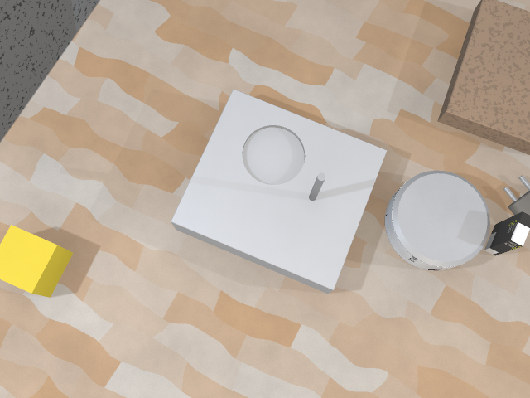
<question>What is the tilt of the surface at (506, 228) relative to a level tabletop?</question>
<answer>about 90 deg</answer>
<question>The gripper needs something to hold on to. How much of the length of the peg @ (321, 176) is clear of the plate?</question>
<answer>about 2.4in</answer>
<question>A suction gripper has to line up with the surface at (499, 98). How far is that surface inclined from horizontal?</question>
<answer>about 0 deg</answer>
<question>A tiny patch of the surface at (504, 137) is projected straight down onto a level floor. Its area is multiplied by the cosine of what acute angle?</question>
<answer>about 89 deg</answer>
